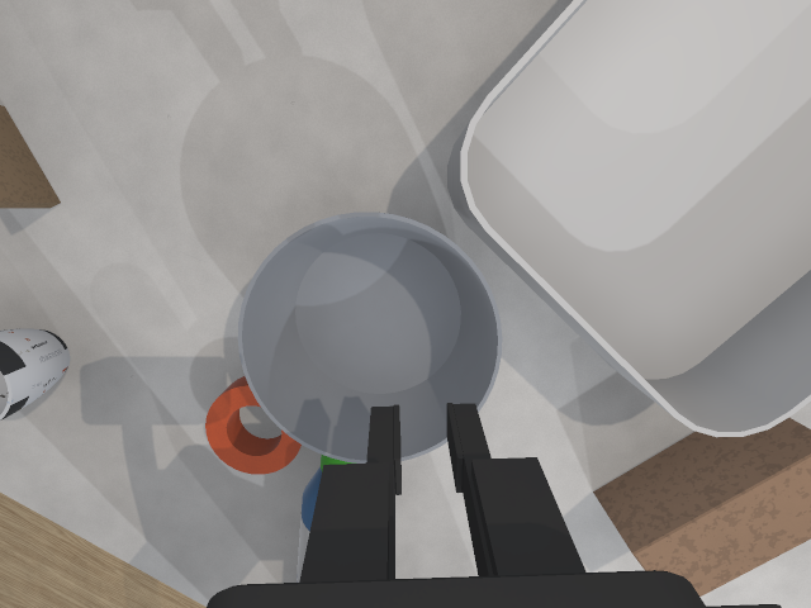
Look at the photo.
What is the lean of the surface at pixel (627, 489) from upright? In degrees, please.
0 deg
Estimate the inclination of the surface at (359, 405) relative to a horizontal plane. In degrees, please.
71 deg
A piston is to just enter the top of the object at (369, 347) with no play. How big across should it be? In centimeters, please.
11.6 centimeters
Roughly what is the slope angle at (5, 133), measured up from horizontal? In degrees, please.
90 deg
